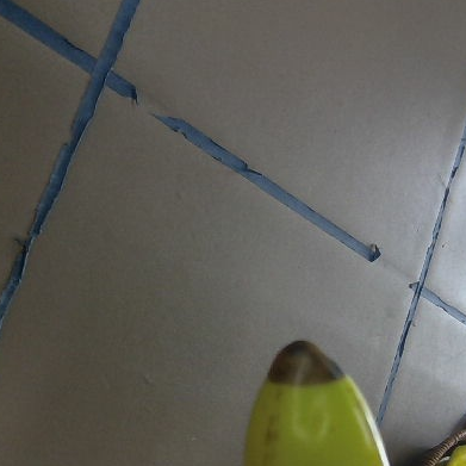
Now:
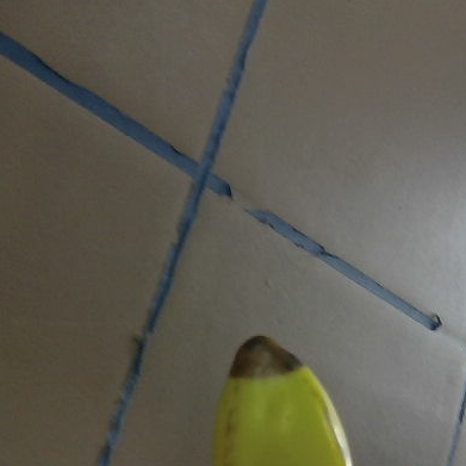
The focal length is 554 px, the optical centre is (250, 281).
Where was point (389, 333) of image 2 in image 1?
[320, 259]
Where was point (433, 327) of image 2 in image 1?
[371, 257]
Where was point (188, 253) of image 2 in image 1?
[87, 155]
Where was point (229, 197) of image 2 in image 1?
[134, 99]
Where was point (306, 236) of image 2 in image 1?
[226, 150]
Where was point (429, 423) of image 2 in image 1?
[365, 355]
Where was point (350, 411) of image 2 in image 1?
[276, 336]
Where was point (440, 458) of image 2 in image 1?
[376, 390]
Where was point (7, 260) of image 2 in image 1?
out of view
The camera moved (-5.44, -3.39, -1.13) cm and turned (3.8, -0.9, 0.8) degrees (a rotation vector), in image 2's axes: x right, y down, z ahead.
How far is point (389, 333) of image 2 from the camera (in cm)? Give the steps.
In image 1: (320, 259)
Lens distortion: small
Without the rotation = (320, 259) rotated by (-3.8, 0.9, -0.8) degrees = (329, 295)
Disparity in x = 329 − 389 = -60 px
Pixels from centre = 329 − 250 = 79 px
Depth = (focal length × move right − pixels from centre × move ahead) ÷ disparity = (554 × (-5.44) − 79 × (-1.13)) ÷ (-60) = (-3013.76 − (-89.27)) ÷ (-60) = -2924.49 ÷ (-60) = 48.7 cm
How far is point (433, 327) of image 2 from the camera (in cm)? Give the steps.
In image 1: (371, 257)
Lens distortion: small
Without the rotation = (371, 257) rotated by (-3.8, 0.9, -0.8) degrees = (380, 292)
Disparity in x = 380 − 433 = -53 px
Pixels from centre = 380 − 250 = 130 px
Depth = (focal length × move right − pixels from centre × move ahead) ÷ disparity = (554 × (-5.44) − 130 × (-1.13)) ÷ (-53) = (-3013.76 − (-146.9)) ÷ (-53) = -2866.86 ÷ (-53) = 54.1 cm
